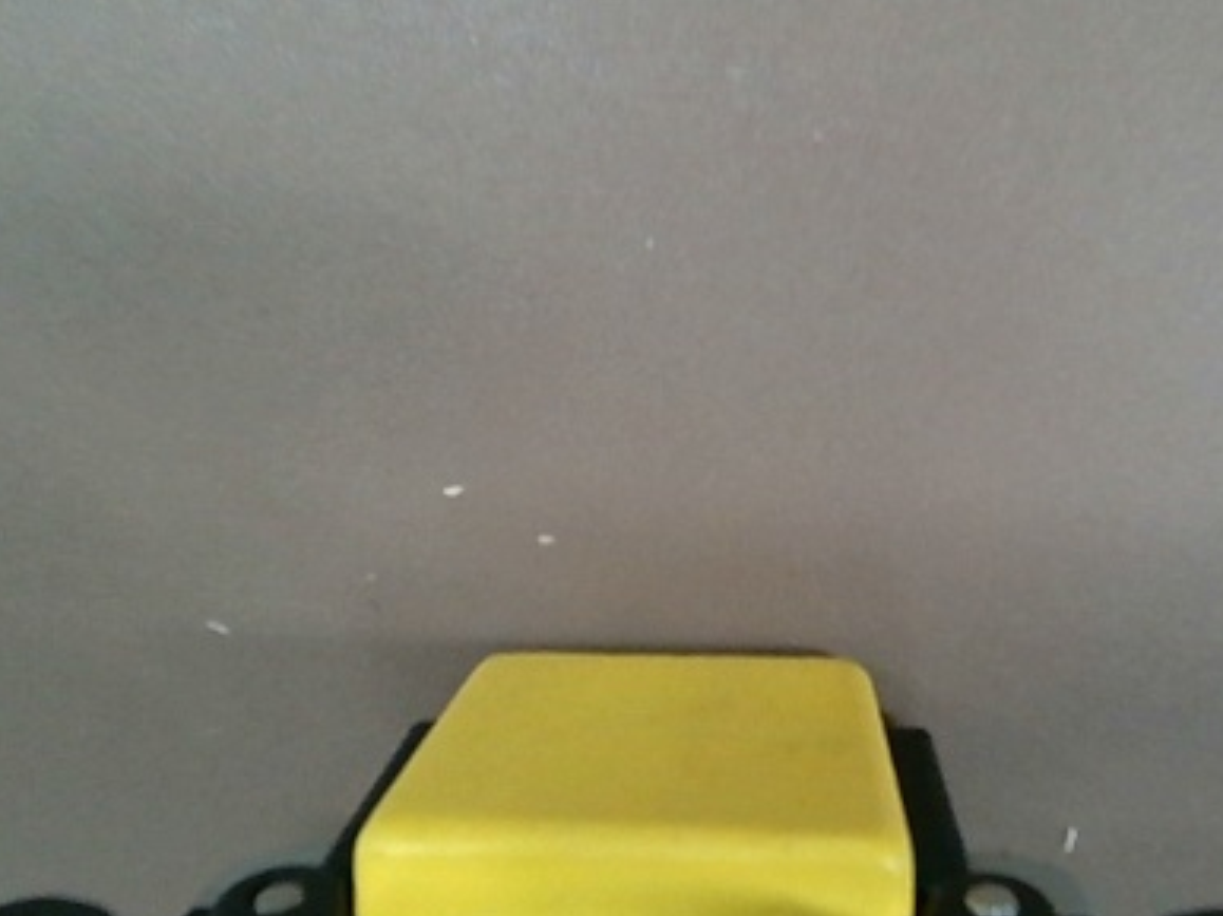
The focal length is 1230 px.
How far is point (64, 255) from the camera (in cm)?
15.1
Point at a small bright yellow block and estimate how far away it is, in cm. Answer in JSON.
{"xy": [635, 866], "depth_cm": 10.7}
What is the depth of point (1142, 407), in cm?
15.3
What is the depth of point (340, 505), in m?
0.154
